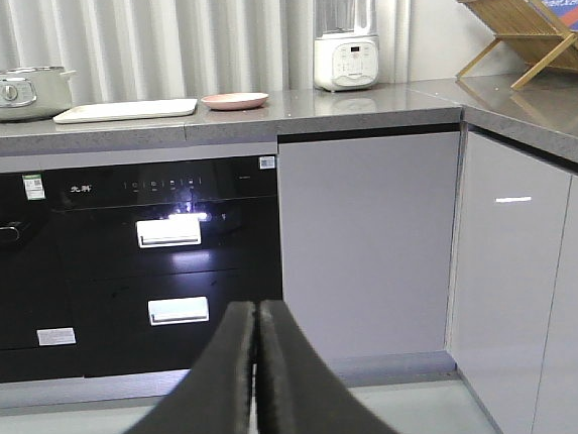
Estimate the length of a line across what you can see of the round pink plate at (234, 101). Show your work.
Physical span ≈ 17.7 cm
Edges: (202, 101), (264, 101)
Apparent span = 264 - 202 = 62 px
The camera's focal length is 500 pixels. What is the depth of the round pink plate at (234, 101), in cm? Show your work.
Depth = focal length × physical span / apparent span = 500 × 17.7 / 62 = 142.7 cm
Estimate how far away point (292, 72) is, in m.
1.827
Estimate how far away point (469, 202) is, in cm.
123.8
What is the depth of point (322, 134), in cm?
123.4
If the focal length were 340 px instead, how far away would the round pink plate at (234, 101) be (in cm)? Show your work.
Depth = focal length × physical span / apparent span = 340 × 17.7 / 62 = 97.1 cm
